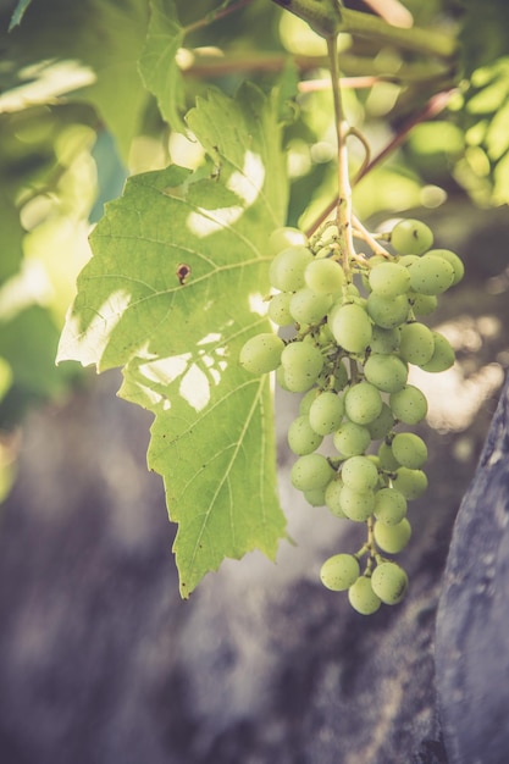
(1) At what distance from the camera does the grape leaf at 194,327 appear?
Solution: 0.41 m.
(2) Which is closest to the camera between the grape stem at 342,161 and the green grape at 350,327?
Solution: Closer: the green grape
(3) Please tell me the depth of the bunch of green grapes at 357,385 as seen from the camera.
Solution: Close to 0.38 m.
